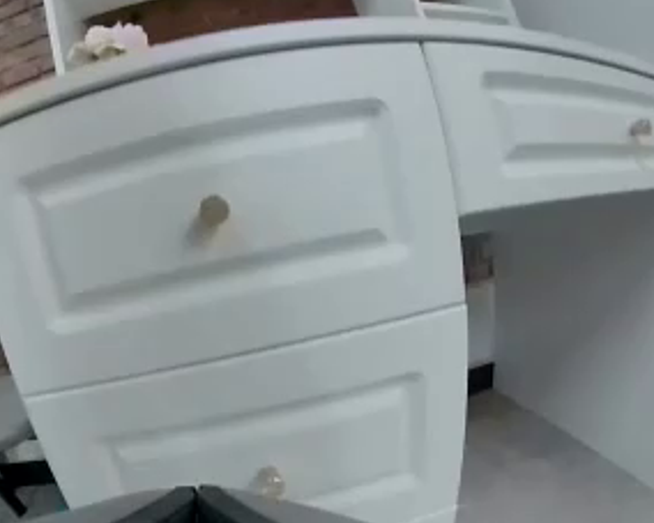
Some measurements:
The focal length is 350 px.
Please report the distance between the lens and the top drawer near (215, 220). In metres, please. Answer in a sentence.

The top drawer near (215, 220) appears at a camera distance of 0.228 metres.

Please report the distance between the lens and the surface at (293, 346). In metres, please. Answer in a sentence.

The surface at (293, 346) appears at a camera distance of 0.262 metres.

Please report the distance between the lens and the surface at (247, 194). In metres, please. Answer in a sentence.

The surface at (247, 194) appears at a camera distance of 0.245 metres.

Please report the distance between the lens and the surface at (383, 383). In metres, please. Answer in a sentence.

The surface at (383, 383) appears at a camera distance of 0.291 metres.

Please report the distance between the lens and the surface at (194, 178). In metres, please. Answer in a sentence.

The surface at (194, 178) appears at a camera distance of 0.233 metres.

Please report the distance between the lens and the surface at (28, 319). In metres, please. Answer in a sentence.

The surface at (28, 319) appears at a camera distance of 0.192 metres.

